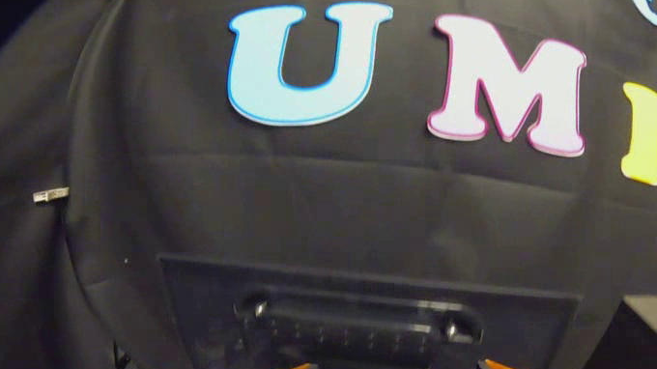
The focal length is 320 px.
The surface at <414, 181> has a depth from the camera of 59.0 cm.
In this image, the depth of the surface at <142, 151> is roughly 64.9 cm.
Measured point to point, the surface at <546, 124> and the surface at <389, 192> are 37.7 cm apart.
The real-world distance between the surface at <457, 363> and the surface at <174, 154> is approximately 67.2 cm.
